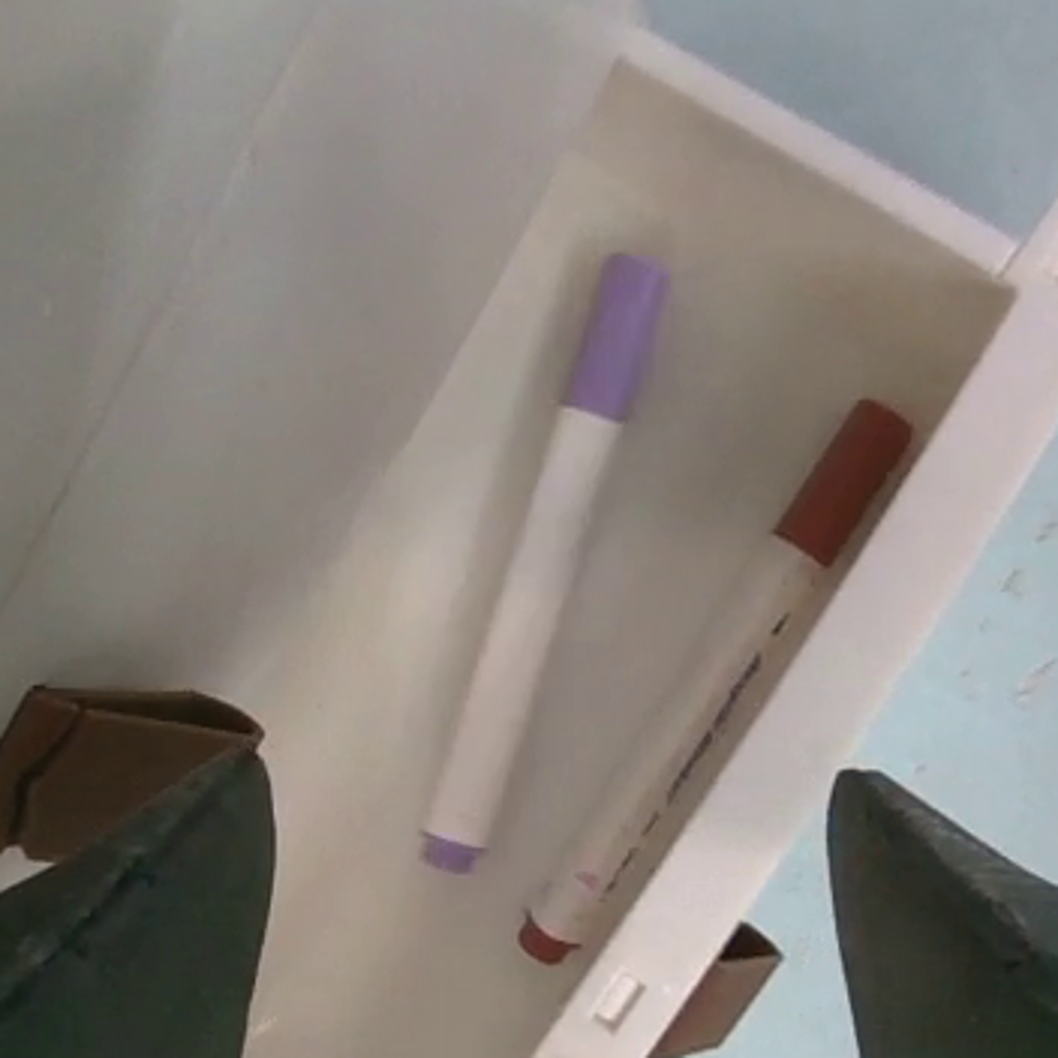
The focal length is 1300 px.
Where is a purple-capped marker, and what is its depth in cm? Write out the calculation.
Pixel: (617, 347)
Endpoints: (445, 870), (643, 259)
Apparent size = sqrt((643 - 445)^2 + (870 - 259)^2) = 642 px
Real size ≈ 12.7 cm
Distance = focal length * real size / apparent size = 1300 * 12.7 / 642 = 25.7 cm
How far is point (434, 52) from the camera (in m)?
0.139
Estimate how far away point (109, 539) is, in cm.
13.2
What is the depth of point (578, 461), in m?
0.255
